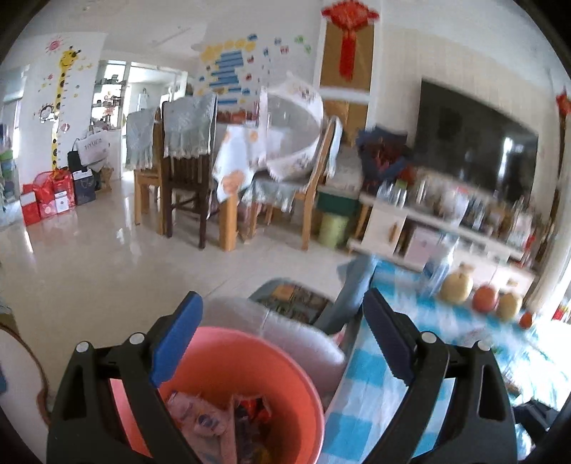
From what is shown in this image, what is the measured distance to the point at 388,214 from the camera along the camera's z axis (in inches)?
52.01

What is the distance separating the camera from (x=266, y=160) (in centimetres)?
114.9

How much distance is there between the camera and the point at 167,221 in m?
1.405

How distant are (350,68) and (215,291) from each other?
1.870 m

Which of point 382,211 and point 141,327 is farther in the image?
point 382,211

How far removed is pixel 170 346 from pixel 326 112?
1.843 metres

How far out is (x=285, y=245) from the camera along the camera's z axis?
1.586 meters

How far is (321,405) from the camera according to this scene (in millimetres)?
152

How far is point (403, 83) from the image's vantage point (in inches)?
47.23

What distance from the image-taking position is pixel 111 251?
3.807 feet

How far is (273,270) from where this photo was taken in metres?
1.277

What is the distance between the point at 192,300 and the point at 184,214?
1.955 metres

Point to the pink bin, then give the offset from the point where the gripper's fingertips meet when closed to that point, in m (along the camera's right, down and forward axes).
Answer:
[250,361], offset (-0.037, 0.113, 0.090)

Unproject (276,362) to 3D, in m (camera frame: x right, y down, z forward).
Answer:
(-0.007, 0.136, 0.203)

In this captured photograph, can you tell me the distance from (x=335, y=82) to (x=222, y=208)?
4.421 feet

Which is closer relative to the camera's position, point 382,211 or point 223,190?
point 223,190

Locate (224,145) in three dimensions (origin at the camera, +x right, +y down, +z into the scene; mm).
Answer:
(-311, -471, 1077)

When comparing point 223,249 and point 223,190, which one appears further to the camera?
point 223,249
